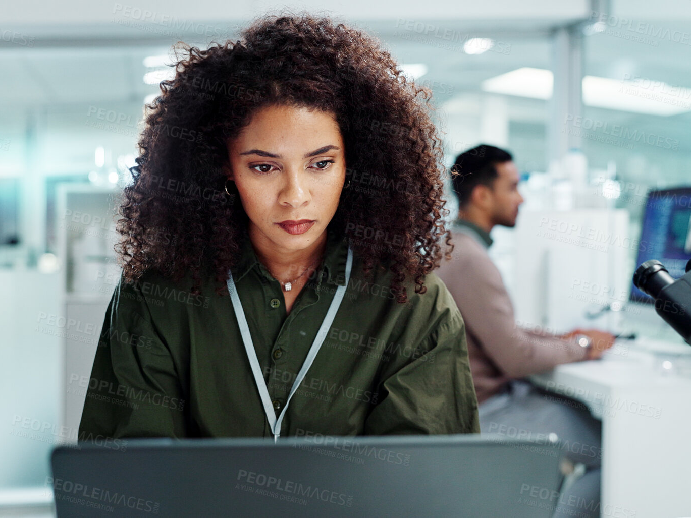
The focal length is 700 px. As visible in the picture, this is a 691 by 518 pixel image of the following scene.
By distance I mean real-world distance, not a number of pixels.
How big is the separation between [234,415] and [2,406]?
2.62 m

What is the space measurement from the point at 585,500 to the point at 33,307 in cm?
247

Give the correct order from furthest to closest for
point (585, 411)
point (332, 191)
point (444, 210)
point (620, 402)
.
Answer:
point (585, 411) > point (620, 402) > point (444, 210) > point (332, 191)

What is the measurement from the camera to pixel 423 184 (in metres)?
1.34

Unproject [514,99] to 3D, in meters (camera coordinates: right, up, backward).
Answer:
(0.82, 0.77, -3.34)

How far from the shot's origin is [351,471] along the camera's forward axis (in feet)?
1.94

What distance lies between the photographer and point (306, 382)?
117 cm

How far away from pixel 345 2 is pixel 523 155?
3.58 ft

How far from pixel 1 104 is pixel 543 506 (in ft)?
11.3

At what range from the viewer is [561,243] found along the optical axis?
254 centimetres

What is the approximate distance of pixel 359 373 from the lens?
1.17 m

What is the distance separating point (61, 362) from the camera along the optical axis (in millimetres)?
2780

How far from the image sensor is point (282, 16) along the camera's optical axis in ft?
4.02

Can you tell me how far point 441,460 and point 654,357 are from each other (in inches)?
79.2

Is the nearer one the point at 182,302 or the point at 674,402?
the point at 182,302

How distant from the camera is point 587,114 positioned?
314 centimetres

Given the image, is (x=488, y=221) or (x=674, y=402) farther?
(x=488, y=221)

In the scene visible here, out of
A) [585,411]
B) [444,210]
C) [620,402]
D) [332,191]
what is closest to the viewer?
[332,191]

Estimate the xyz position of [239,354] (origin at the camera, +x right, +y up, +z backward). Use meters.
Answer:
(-0.17, -0.16, -1.18)

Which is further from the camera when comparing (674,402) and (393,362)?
(674,402)

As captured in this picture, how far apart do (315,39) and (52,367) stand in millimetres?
2665

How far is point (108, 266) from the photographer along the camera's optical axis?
2.93 meters

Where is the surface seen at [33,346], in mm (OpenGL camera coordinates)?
(-1407, -398, -3302)
